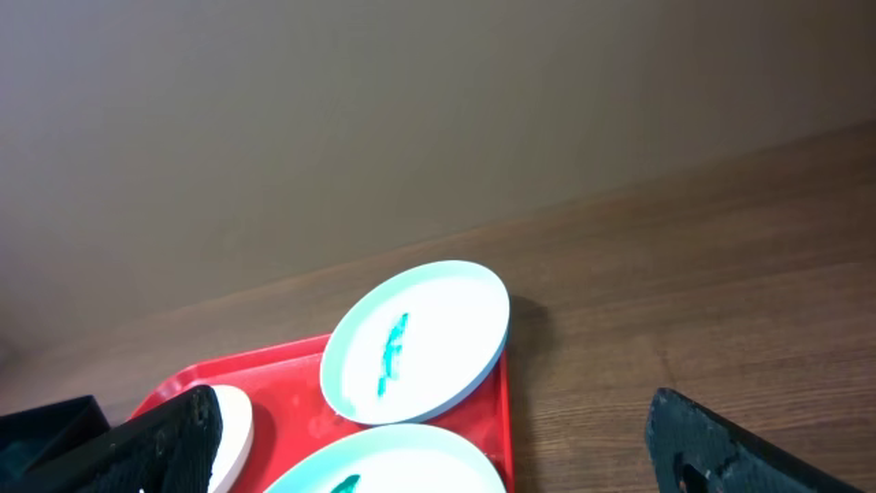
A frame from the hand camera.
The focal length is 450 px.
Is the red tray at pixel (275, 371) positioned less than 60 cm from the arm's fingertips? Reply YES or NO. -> YES
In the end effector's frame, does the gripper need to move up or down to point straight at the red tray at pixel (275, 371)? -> down
